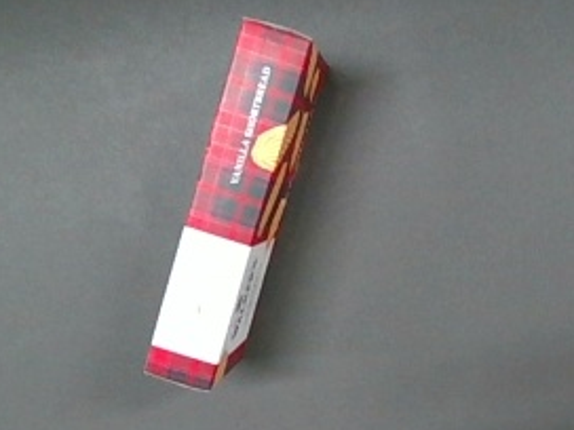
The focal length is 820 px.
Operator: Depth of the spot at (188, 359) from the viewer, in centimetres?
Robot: 47.1
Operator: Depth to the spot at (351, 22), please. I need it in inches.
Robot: 21.2
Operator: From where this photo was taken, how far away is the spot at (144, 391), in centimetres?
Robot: 56.4
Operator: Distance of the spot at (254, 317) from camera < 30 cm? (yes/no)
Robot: no
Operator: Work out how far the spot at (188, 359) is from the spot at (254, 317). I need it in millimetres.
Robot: 84
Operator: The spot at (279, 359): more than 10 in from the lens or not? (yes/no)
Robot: yes
